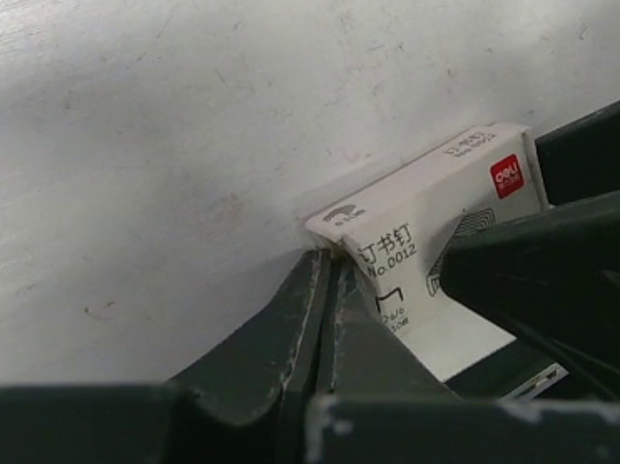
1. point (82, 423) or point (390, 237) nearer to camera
Point (82, 423).
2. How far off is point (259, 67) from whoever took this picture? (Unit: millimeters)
137 millimetres.
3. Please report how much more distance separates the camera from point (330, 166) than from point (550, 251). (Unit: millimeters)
38 millimetres.
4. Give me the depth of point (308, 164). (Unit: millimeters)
147 millimetres.
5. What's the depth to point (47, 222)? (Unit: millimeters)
128 millimetres.
